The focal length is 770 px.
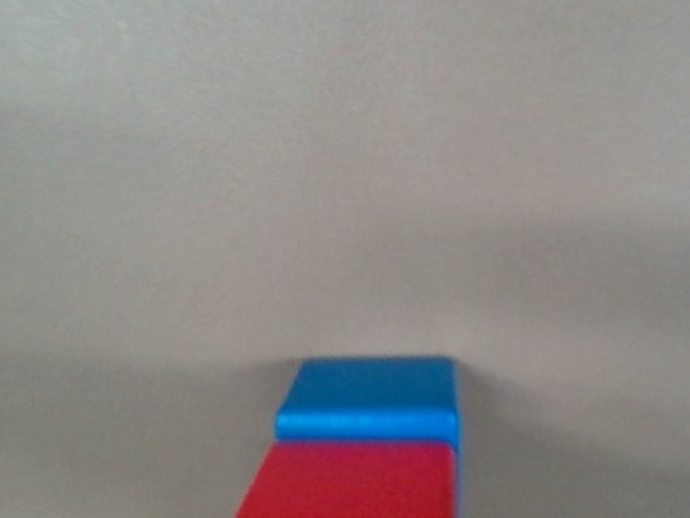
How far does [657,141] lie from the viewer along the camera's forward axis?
0.227 m

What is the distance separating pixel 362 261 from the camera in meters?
0.243

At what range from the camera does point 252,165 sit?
0.791 feet

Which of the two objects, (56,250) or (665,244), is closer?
(665,244)

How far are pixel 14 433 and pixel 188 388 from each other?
0.063 meters

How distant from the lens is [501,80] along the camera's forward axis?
0.229 m

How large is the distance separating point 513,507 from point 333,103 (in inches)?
5.74

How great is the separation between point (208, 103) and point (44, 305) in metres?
0.086

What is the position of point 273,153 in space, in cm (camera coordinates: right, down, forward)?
(-2.1, -3.2, 24.0)

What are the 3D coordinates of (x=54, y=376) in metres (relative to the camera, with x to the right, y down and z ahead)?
(-0.096, 0.039, 0.261)

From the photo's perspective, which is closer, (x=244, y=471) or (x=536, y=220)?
(x=536, y=220)

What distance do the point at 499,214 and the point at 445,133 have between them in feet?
0.098

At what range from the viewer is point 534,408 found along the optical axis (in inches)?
9.69

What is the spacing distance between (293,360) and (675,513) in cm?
14.0

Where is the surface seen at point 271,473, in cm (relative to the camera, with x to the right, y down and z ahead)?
(-1.8, 5.2, 18.6)

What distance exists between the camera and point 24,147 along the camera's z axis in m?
0.248

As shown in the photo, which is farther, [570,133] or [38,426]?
[38,426]

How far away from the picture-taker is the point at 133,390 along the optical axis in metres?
0.259

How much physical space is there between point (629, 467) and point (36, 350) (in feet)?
0.660

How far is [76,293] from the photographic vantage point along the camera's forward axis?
255mm

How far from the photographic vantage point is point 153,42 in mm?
238
